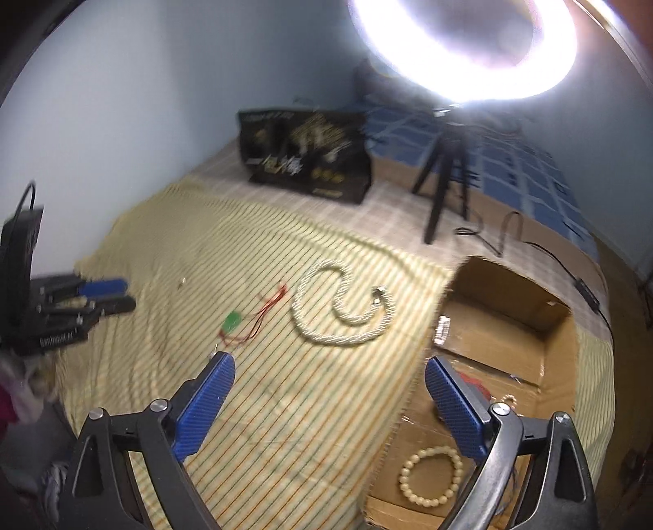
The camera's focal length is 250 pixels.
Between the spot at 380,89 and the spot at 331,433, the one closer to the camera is the spot at 331,433.
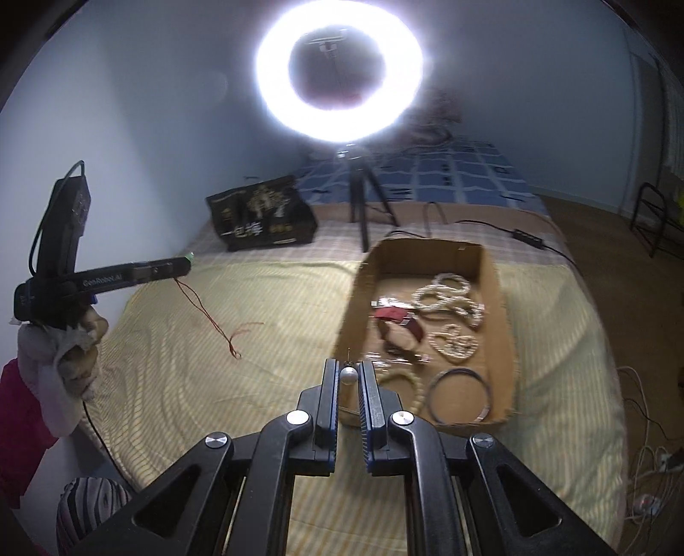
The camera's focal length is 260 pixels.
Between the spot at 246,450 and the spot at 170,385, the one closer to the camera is the spot at 246,450.
